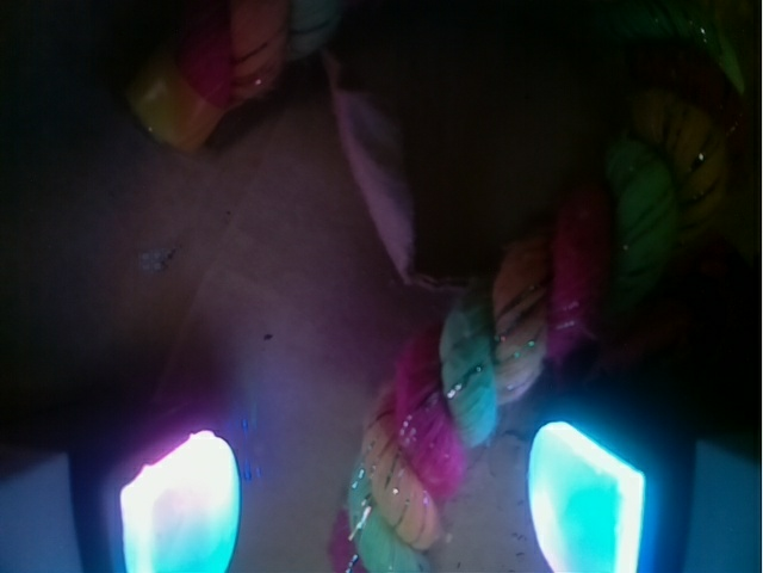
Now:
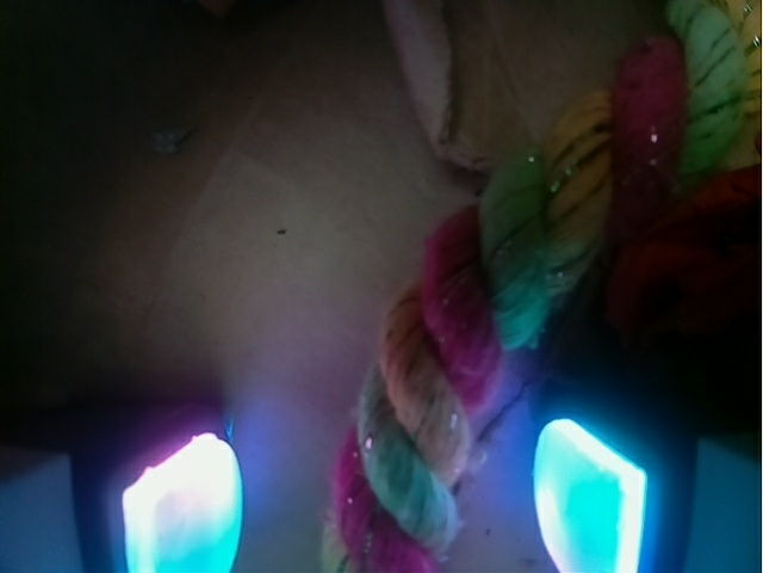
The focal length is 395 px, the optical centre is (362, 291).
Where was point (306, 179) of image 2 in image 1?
[287, 287]
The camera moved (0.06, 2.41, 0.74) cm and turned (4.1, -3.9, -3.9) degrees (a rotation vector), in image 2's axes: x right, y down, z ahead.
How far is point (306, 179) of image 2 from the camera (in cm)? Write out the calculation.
Same point in image 1: (287, 287)
Lens distortion: small
Corrected for the turn = (287, 287) rotated by (-4.1, 3.9, 3.9) degrees = (314, 311)
Shift in y = 311 - 179 = 132 px
Pixels from centre = 311 - 291 = 20 px
Depth = (focal length * move down - pixels from centre * move ahead) / shift = (395 * 2.41 - 20 * 0.74) / 132 = (951.95 - 14.8) / 132 = 937.15 / 132 = 7.1 cm
